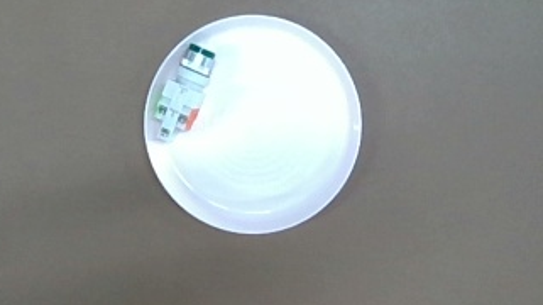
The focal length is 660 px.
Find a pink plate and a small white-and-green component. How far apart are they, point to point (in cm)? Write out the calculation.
Pink plate: at (271, 165), depth ≈ 57.4 cm
Small white-and-green component: at (183, 92), depth ≈ 53.3 cm
Difference across the image ≈ 9.2 cm
Depth difference = 57.4 − 53.3 = 4.1 cm
Total distance = √(difference across the image² + depth difference²) = √(9.2² + 4.1²) = 10.1 cm
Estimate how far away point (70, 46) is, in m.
0.567
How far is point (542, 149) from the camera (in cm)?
56.1
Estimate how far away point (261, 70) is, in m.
0.559
